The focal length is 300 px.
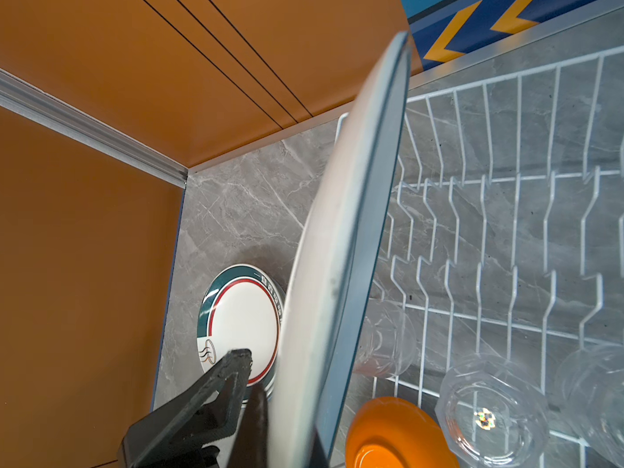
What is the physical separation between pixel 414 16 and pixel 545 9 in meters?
0.157

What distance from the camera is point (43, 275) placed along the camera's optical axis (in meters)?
0.503

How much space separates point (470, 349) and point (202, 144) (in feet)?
2.059

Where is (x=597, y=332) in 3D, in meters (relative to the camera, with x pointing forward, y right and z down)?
(0.311, 0.260, 0.084)

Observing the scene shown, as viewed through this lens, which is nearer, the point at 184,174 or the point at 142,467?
the point at 142,467

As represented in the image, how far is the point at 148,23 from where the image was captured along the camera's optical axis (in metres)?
0.395

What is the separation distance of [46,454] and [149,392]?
0.197m

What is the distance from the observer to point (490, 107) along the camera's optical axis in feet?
1.334

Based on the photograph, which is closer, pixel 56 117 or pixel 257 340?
pixel 257 340

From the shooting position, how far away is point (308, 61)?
46.8cm

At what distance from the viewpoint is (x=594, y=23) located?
37.2 centimetres

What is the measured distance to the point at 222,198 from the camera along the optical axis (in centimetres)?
64.0

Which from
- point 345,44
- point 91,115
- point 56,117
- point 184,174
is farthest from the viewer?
point 184,174

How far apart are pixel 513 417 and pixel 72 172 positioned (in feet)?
2.479

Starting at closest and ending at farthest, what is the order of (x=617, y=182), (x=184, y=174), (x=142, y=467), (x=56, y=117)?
(x=142, y=467) → (x=617, y=182) → (x=56, y=117) → (x=184, y=174)

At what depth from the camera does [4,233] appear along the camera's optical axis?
18.13 inches

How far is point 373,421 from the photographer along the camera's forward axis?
32.4 centimetres

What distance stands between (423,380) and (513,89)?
350 millimetres

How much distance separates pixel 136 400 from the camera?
0.628 m

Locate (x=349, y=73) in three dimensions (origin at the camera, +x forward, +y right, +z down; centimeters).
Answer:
(49.2, 5.8, -24.6)

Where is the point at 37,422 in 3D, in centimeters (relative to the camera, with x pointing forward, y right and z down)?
(48.0, -48.7, 31.3)

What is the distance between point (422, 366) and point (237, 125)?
20.58 inches

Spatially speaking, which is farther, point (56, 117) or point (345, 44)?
point (56, 117)
